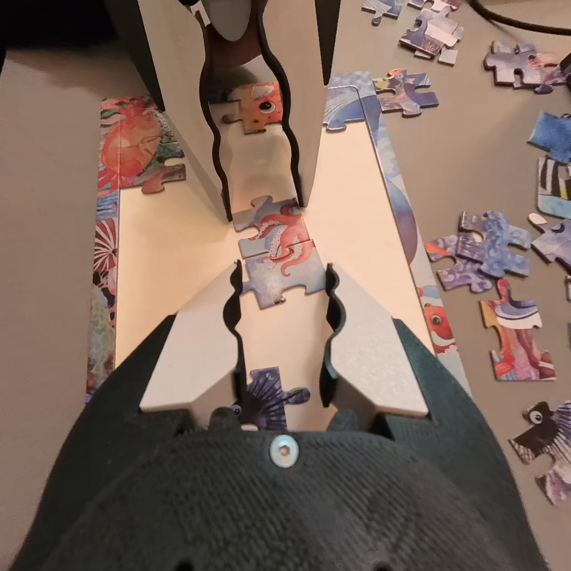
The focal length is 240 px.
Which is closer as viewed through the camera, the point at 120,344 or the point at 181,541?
the point at 181,541

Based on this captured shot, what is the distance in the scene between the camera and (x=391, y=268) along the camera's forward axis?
15.7cm

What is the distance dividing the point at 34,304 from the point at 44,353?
0.106ft

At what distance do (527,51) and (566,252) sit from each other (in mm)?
181

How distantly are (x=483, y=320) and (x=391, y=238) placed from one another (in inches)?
2.96

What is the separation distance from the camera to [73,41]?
0.21 metres

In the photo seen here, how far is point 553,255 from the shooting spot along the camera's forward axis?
15.7 cm

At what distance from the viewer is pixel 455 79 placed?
19.9cm

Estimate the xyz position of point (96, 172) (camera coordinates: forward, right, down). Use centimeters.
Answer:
(17.5, -13.8, -8.3)

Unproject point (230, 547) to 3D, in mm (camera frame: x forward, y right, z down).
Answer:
(38, -9, 42)

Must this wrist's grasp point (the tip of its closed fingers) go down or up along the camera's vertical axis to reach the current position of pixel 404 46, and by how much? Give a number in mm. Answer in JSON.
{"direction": "up", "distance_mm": 194}

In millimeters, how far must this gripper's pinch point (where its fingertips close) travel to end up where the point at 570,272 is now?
187

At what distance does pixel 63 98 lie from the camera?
192 millimetres

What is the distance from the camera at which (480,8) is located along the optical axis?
214mm

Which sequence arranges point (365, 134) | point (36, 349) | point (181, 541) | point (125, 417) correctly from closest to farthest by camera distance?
point (181, 541) → point (125, 417) → point (36, 349) → point (365, 134)

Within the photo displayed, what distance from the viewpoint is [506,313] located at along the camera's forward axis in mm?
148

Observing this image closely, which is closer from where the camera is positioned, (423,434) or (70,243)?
(423,434)

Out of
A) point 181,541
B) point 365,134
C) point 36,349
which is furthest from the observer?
point 365,134

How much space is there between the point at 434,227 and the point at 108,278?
0.22m

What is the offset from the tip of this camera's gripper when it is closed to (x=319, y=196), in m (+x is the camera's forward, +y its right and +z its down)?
(0.017, 0.024, -0.049)

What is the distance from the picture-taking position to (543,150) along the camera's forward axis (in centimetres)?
18.1

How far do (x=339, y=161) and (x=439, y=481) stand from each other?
7.28 inches

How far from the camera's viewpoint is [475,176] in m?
0.17

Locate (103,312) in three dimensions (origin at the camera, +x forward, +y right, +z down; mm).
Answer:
(148, -113, 16)

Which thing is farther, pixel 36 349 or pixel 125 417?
pixel 36 349

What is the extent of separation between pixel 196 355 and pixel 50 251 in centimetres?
15.9

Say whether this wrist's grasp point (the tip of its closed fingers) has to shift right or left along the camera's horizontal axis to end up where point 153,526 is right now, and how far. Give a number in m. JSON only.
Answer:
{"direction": "left", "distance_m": 0.022}
